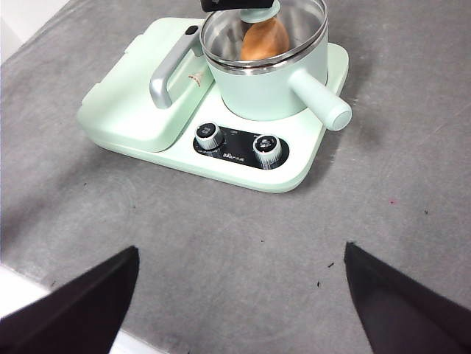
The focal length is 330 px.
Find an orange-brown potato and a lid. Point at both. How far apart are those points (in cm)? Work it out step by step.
Orange-brown potato: at (266, 40), depth ≈ 40.4 cm
Lid: at (303, 18), depth ≈ 42.6 cm
Difference across the image ≈ 6.2 cm
Depth difference = 42.6 − 40.4 = 2.2 cm
Total distance = √(difference across the image² + depth difference²) = √(6.2² + 2.2²) = 6.6 cm
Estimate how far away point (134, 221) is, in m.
0.47
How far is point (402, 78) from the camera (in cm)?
50.0
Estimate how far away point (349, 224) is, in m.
0.40
